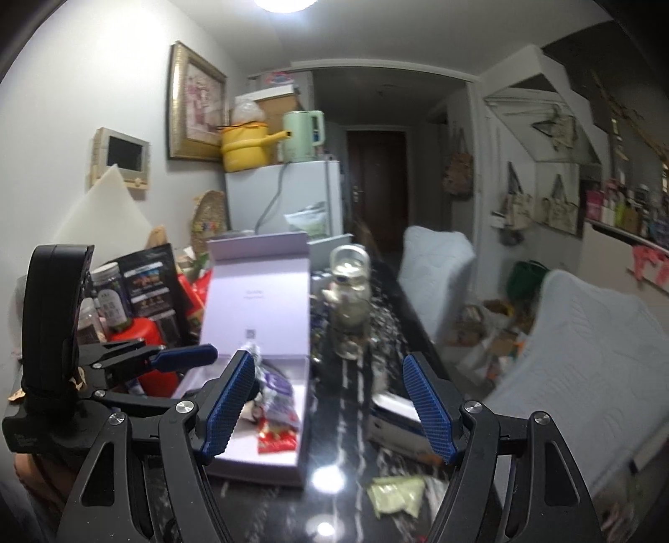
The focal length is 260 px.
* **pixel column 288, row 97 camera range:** 1.02 m
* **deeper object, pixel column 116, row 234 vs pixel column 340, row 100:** Pixel column 340, row 100
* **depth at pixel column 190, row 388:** 0.39 m
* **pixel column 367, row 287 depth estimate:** 0.61 m
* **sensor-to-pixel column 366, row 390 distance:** 0.43 m
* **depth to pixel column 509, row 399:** 0.44 m
